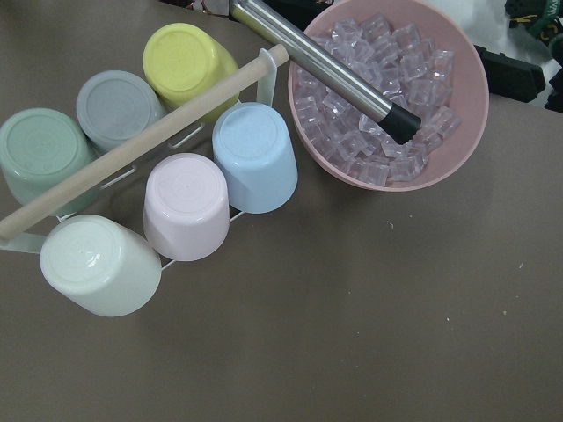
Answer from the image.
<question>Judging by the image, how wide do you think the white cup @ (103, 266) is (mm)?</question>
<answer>63 millimetres or so.</answer>
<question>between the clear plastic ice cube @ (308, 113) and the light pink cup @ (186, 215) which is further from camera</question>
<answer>The clear plastic ice cube sits farther back.</answer>
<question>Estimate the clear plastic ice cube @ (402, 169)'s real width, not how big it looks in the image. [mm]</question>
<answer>Roughly 27 millimetres.</answer>
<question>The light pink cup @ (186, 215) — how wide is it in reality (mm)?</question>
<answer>It's about 60 millimetres across.</answer>
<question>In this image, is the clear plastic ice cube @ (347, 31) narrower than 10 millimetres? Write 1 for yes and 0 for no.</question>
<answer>0</answer>
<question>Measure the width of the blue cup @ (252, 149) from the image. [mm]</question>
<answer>That'd be about 58 millimetres.</answer>
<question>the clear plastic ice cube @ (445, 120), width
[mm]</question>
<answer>Around 26 millimetres across.</answer>
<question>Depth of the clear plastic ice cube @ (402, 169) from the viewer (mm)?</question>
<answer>428 millimetres.</answer>
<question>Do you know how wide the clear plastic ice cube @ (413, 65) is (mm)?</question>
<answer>Around 25 millimetres, I'd say.</answer>
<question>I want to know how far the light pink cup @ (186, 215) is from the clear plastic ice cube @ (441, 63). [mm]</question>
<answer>Estimated: 317 millimetres.</answer>
